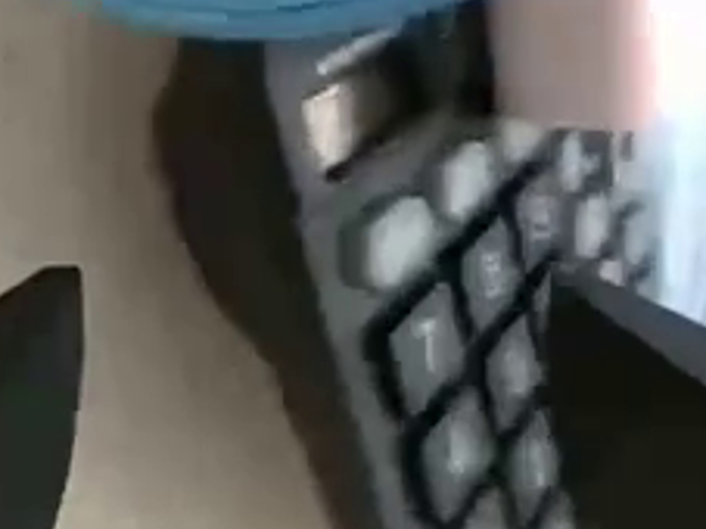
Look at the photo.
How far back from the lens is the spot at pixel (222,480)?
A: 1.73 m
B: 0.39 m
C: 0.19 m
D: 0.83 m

C

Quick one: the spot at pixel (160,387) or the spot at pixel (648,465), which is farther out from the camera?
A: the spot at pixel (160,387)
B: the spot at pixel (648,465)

A

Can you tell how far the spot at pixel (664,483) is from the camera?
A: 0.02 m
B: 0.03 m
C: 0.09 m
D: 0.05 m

C

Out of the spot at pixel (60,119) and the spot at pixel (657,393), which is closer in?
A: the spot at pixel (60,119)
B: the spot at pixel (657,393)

B

